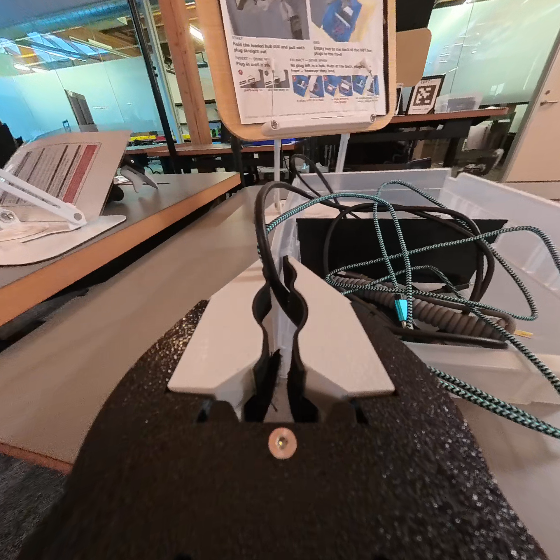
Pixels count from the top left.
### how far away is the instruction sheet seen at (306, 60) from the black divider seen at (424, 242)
36.3 centimeters.

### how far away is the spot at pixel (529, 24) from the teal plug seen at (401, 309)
452.3 centimeters.

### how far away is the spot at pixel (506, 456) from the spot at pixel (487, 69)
438.4 centimeters.

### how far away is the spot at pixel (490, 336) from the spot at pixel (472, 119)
188.5 centimeters.

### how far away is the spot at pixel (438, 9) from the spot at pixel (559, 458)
429.4 centimeters.

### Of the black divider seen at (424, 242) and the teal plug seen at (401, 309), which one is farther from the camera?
The black divider.

